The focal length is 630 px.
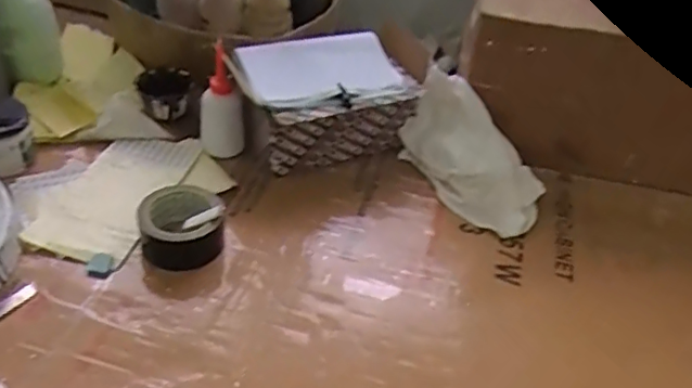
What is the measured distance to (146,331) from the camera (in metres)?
0.640

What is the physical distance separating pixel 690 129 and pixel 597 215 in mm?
167

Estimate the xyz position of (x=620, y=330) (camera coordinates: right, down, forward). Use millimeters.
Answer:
(312, 155, 716)

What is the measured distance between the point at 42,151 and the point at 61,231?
4.94 inches

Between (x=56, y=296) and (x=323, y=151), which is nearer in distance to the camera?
(x=56, y=296)

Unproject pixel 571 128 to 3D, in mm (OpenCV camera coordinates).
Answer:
(309, -90, 865)

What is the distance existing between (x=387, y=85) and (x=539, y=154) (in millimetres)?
238

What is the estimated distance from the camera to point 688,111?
0.839 metres

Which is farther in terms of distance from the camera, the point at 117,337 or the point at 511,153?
the point at 511,153

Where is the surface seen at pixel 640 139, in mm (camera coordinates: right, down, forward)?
(401, -75, 859)

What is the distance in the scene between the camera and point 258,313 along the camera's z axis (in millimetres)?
674

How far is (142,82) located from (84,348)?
35.9 cm

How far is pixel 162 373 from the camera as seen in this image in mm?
600

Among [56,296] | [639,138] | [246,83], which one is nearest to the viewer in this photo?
[56,296]

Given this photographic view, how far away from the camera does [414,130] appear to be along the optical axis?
0.873 metres

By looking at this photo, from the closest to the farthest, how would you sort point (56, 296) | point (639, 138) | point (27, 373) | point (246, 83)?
point (27, 373) → point (56, 296) → point (246, 83) → point (639, 138)

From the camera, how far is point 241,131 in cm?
85.9

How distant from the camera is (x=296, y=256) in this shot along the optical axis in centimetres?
74.1

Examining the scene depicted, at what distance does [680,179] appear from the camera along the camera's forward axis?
0.869m

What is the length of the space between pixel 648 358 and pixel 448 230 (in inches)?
10.60

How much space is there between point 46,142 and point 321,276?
37.7cm

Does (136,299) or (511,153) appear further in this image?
(511,153)

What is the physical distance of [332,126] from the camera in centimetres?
80.5
